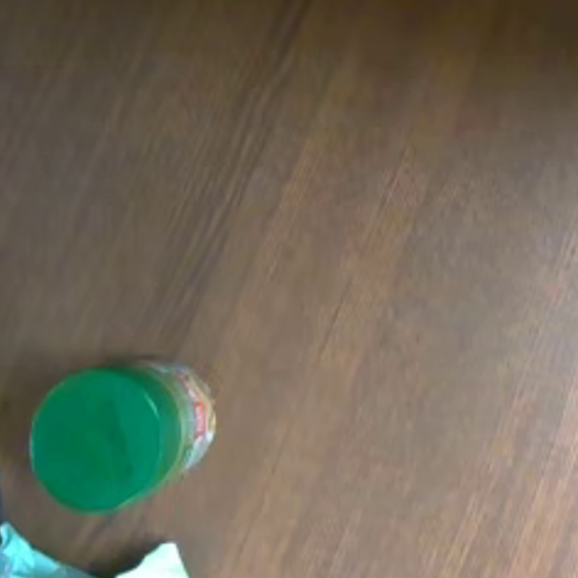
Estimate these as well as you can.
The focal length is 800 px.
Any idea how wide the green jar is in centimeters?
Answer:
roughly 6.3 cm
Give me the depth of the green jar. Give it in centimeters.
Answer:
roughly 37.3 cm
